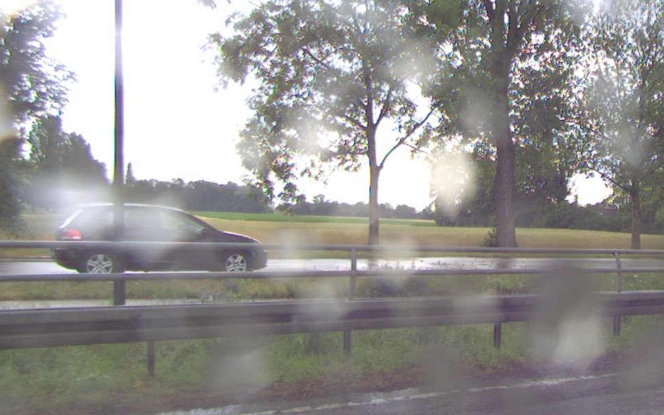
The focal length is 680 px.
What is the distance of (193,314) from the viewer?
22.1 feet

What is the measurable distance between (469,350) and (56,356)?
13.9 ft

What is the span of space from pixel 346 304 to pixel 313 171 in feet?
67.4

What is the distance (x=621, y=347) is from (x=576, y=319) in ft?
6.29

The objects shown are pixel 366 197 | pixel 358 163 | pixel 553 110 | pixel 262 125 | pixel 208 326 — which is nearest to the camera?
pixel 208 326

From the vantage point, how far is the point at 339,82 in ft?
70.7

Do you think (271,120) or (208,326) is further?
(271,120)

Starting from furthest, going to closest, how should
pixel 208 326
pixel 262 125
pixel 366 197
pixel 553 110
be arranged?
pixel 553 110
pixel 366 197
pixel 262 125
pixel 208 326

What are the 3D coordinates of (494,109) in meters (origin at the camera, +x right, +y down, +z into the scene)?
(5.86, -3.43, 24.03)

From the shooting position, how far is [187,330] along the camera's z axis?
6612mm

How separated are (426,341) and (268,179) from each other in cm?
1733

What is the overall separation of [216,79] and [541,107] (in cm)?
1245

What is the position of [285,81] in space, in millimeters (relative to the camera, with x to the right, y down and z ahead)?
(-1409, -3991, 23264)

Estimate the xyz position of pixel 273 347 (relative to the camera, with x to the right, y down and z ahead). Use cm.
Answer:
(-60, 144, 743)

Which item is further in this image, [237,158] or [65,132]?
[237,158]

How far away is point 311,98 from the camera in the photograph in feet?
78.1

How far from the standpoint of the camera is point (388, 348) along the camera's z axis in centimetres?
756

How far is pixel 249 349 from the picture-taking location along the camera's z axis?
783 centimetres

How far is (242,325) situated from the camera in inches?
269

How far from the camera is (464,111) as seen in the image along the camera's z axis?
2808 cm

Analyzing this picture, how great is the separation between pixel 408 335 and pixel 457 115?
1859cm

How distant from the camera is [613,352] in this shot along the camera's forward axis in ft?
24.9

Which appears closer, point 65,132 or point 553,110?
point 65,132
